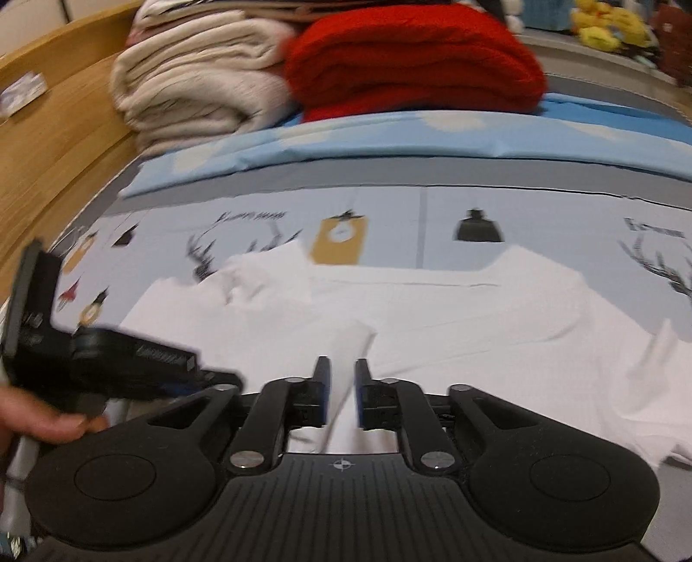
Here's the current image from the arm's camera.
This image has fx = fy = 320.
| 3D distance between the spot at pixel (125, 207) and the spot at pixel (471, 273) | 78.0 centimeters |
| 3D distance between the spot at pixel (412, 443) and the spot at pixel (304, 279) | 30.6 centimeters |
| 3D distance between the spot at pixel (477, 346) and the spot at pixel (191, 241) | 43.1 centimeters |
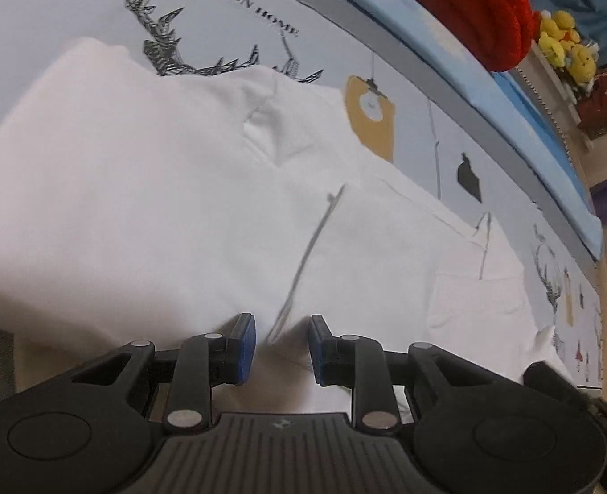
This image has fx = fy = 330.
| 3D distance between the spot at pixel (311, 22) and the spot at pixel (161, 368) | 33.7 centimeters |
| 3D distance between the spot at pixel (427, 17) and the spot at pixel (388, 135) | 37.3 centimeters |
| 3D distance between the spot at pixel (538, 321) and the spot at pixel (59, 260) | 55.1 centimeters |
